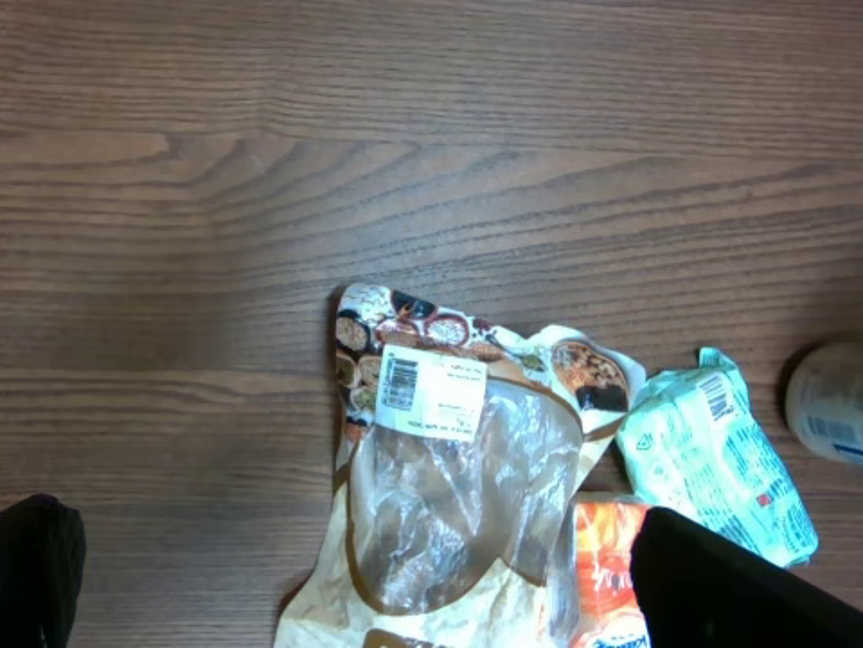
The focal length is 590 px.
**nearest to the jaws — the jar @ (856, 389) or the white barcode label @ (432, 384)?**
the white barcode label

**The gripper must shift which way to line up with the snack bag @ (480, 407), left or right?**
right

**How far forward is the snack bag @ (480, 407), measured from the fingertips along where the gripper points? Round it.**
around 6 inches

